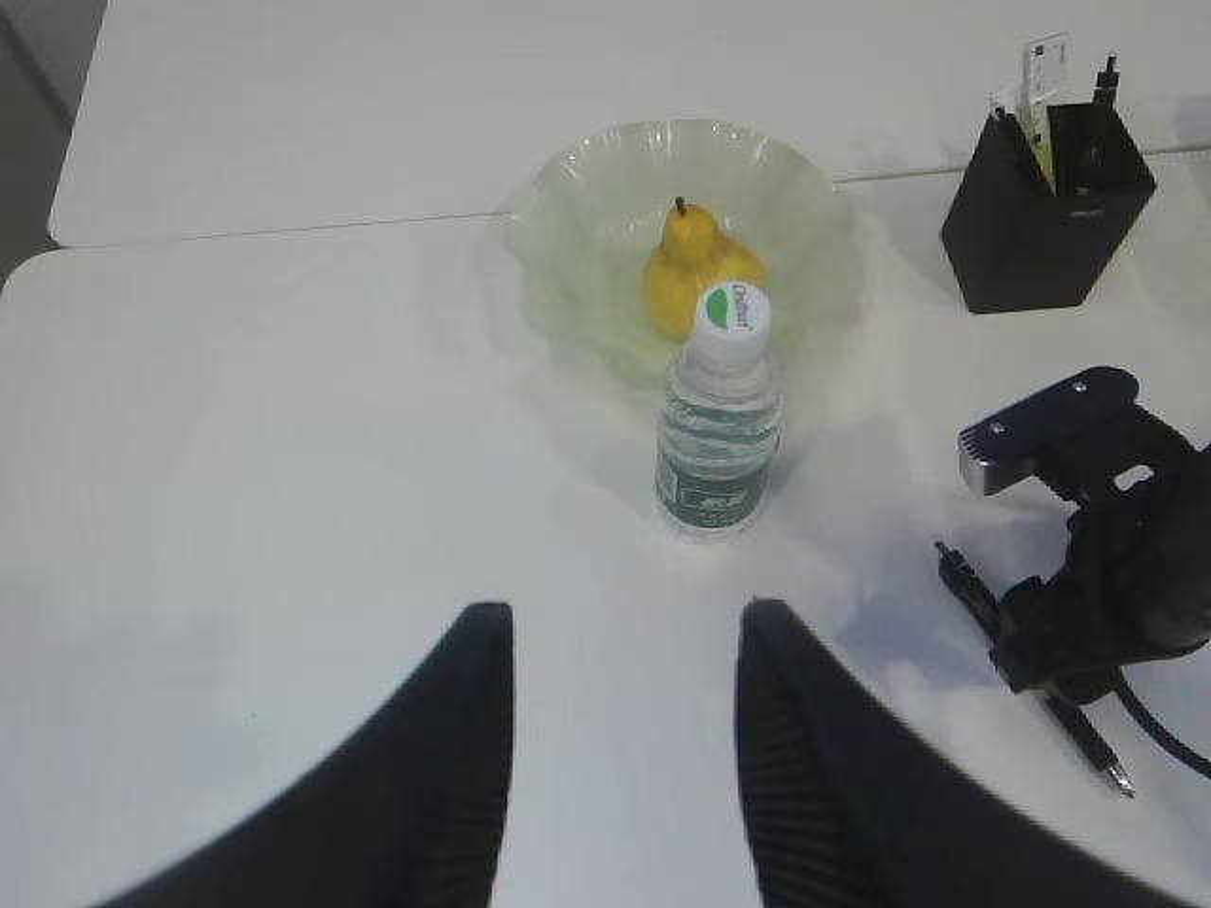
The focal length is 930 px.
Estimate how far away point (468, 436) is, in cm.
55.6
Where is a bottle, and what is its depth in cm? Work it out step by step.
Pixel: (716, 436)
Edges: (665, 404), (780, 416)
Size in pixels = √((780 − 665)² + (416 − 404)²) = 116 px
Actual size ≈ 5.2 cm
Depth = focal length × actual size ÷ size in pixels = 930 × 5.2 ÷ 116 = 41.7 cm
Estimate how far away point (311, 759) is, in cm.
45.9
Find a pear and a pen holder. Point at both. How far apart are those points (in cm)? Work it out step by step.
Pear: at (695, 256), depth ≈ 53.2 cm
Pen holder: at (1028, 246), depth ≈ 54.2 cm
Difference across the image ≈ 19.3 cm
Depth difference = 54.2 − 53.2 = 1.0 cm
Total distance = √(difference across the image² + depth difference²) = √(19.3² + 1.0²) = 19.3 cm
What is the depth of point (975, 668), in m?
0.476
